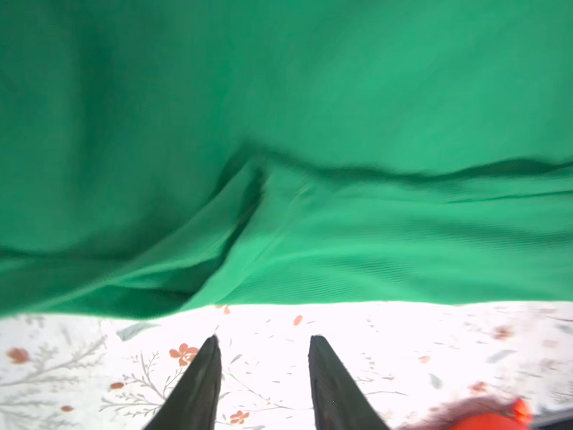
quick q: point 391,358 farther from cam than point 62,385? Write 1 for yes and 0 for no.

1

If I'm looking through this camera, how far away is point 431,298? Tell me briefly.

19.9 cm.

Tell me the distance between point 62,385 and point 431,298. Tell me briefly.

They're about 27.1 cm apart.

If I'm looking through this camera, how far away is point 407,152? Tell me briefly.

I'd say 14.3 cm.

